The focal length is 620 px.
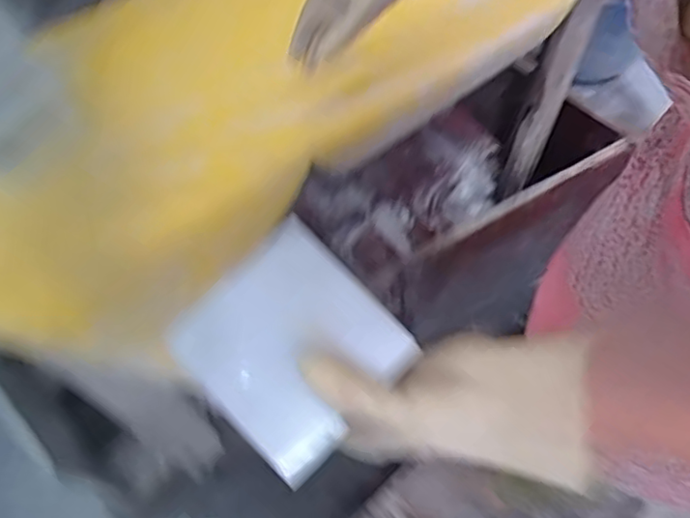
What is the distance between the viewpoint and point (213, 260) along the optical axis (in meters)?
0.619

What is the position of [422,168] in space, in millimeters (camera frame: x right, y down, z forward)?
(152, -177, 1215)

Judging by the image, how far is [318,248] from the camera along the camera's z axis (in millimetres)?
363

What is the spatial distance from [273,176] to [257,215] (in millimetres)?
43

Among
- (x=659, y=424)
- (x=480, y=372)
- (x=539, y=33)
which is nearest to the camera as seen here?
(x=659, y=424)

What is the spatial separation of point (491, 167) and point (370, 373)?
898mm

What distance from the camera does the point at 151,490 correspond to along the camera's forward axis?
1118 millimetres

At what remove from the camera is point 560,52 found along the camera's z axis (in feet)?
2.880

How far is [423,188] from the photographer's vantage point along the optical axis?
115.7 centimetres

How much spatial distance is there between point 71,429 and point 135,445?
12.0 centimetres

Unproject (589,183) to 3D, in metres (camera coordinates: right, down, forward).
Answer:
(0.468, -0.145, 1.184)

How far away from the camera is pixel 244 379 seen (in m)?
0.333

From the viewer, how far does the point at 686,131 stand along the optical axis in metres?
0.539

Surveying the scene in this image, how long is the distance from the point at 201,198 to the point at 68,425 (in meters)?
0.601

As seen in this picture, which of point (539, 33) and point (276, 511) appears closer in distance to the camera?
point (539, 33)

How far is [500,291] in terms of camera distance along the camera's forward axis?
1271 millimetres

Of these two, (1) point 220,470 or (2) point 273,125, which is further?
(1) point 220,470

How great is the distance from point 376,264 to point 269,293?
74.1 cm

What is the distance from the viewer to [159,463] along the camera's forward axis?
3.656 ft

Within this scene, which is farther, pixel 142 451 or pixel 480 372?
pixel 142 451

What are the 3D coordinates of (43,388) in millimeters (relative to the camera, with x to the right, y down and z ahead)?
(-461, 199, 949)

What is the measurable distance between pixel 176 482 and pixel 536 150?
88.6cm

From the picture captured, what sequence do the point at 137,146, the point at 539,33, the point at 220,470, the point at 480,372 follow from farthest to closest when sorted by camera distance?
the point at 220,470 → the point at 539,33 → the point at 137,146 → the point at 480,372
